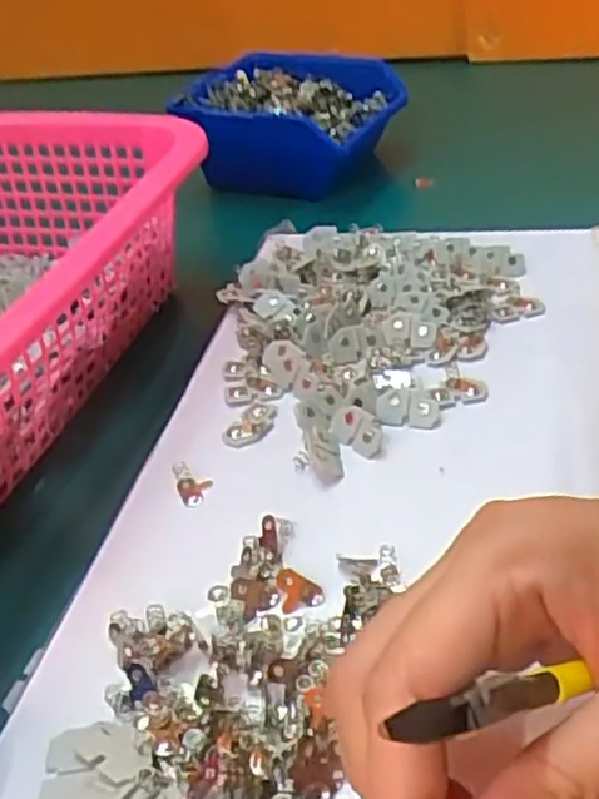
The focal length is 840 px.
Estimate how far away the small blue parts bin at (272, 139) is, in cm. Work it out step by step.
Endpoints: (166, 106), (393, 117)
Physical size ≈ 16.6 cm
Apparent size = √((393 − 166)² + (117 − 106)²) = 227 px
Depth = focal length × physical size ÷ apparent size = 840 × 16.6 ÷ 227 = 61.4 cm
